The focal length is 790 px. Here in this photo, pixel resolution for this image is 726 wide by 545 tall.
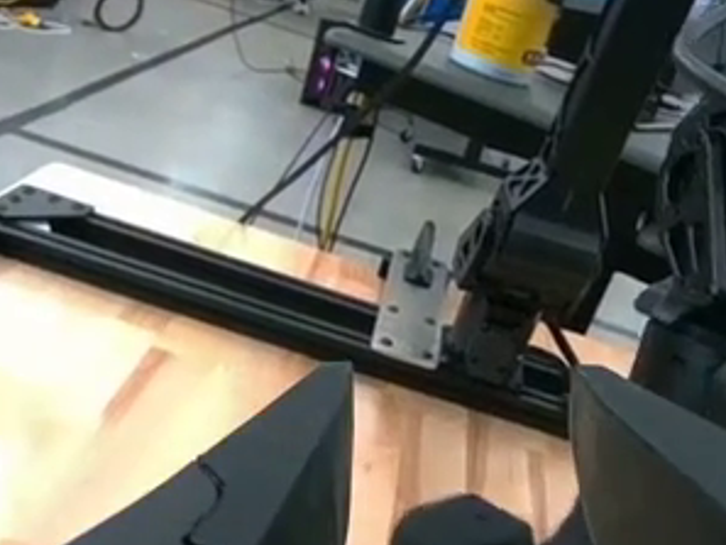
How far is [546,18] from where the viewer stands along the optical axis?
910 mm

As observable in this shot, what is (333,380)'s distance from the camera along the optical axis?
0.099 m

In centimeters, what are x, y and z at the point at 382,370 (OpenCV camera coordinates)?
(1.4, 6.9, 56.7)

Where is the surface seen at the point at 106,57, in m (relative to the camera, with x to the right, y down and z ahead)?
(-1.279, -1.075, 3.971)

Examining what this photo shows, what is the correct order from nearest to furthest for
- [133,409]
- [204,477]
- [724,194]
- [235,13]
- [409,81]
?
[204,477] → [724,194] → [133,409] → [409,81] → [235,13]

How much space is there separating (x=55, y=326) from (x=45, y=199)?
14.9 centimetres

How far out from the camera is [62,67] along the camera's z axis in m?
3.667

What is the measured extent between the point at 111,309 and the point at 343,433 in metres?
0.487

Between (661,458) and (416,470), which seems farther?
(416,470)

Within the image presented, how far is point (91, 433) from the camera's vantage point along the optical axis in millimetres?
439

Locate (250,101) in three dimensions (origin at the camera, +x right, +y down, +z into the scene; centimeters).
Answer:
(-57.2, -87.7, 406.6)

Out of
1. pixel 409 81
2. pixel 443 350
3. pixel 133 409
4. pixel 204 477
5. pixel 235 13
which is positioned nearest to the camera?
pixel 204 477

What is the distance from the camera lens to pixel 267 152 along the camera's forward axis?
11.367 feet

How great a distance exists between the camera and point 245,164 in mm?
3269

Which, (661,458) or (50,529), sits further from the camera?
(50,529)

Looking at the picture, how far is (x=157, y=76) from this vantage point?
395.7 centimetres

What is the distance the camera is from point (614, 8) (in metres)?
0.443

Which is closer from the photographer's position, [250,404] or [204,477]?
[204,477]

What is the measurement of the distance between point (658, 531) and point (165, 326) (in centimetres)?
50.0

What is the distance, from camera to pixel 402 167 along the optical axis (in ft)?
12.040

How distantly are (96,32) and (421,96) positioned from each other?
3.869m

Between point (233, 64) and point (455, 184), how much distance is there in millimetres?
1685

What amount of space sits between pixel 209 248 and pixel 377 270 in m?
0.152
